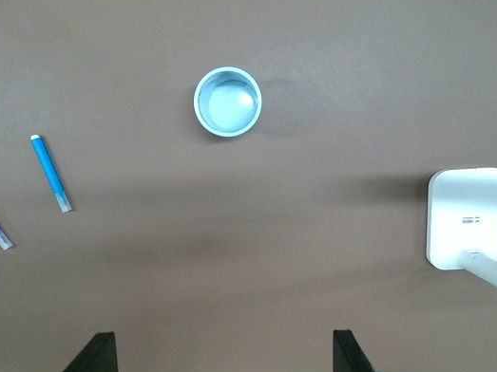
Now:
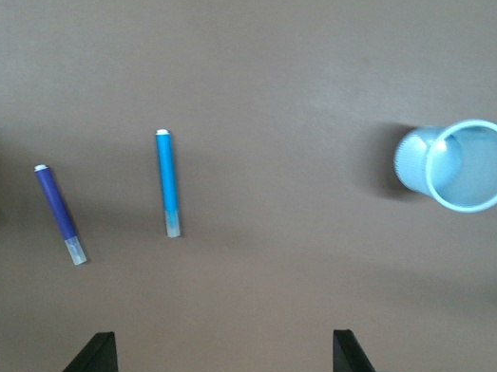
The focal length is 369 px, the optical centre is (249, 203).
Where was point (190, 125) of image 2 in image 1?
[53, 126]
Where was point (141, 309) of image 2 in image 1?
[63, 272]
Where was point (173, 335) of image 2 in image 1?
[92, 286]
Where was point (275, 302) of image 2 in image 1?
[157, 242]
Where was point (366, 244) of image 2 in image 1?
[209, 180]
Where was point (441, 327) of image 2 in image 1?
[291, 232]
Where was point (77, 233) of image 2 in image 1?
[0, 226]
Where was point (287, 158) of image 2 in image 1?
[128, 131]
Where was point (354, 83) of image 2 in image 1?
[158, 62]
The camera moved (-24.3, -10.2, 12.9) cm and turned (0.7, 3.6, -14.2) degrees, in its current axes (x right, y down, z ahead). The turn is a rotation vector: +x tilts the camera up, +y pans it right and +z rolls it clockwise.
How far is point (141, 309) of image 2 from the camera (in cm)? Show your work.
In image 1: (63, 272)
Lens distortion: small
With the camera's turn undone = (63, 272) rotated by (-0.7, -3.6, 14.2) degrees = (20, 227)
Parallax in x = 20 - 141 = -121 px
Pixels from centre = 20 - 249 = -229 px
Depth = (focal length * move right - pixels from centre * move ahead) / parallax = (369 * (-24.3) - (-229) * 12.9) / (-121) = (-8966.7 - (-2954.1)) / (-121) = -6012.6 / (-121) = 49.7 cm
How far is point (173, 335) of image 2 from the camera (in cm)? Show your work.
In image 1: (92, 286)
Lens distortion: small
With the camera's turn undone = (92, 286) rotated by (-0.7, -3.6, 14.2) degrees = (47, 248)
Parallax in x = 47 - 173 = -126 px
Pixels from centre = 47 - 249 = -202 px
Depth = (focal length * move right - pixels from centre * move ahead) / parallax = (369 * (-24.3) - (-202) * 12.9) / (-126) = (-8966.7 - (-2605.8)) / (-126) = -6360.9 / (-126) = 50.5 cm
